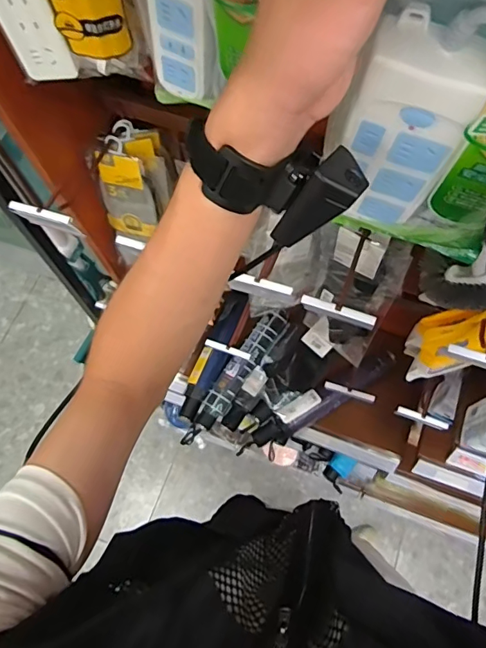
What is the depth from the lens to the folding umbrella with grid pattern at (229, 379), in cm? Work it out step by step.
Edge pixels: (281, 315), (184, 445)
Actual size parallel to the image plane ≈ 36.3 cm
Apparent size = √((281 - 184)² + (445 - 315)²) = 162 px
Focal length ≈ 480 px
Depth = focal length · actual size / apparent size = 480 · 36.3 / 162 = 107.6 cm
